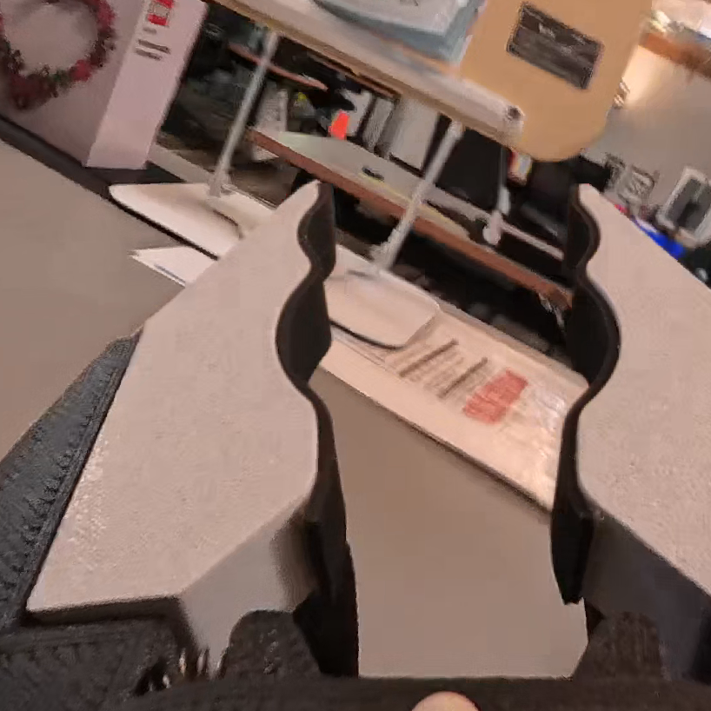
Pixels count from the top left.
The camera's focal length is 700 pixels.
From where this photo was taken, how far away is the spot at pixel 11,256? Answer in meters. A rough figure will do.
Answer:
I'd say 0.35 meters.
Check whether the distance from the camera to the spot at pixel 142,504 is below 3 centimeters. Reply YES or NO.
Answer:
NO
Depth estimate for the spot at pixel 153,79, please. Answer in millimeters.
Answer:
Looks like 519 millimeters.
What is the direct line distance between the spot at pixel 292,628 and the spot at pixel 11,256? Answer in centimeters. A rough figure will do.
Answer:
Around 33 centimeters, point to point.
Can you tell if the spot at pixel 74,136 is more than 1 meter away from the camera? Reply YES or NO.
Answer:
NO
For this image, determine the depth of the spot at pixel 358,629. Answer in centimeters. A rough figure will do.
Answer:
Roughly 23 centimeters from the viewpoint.
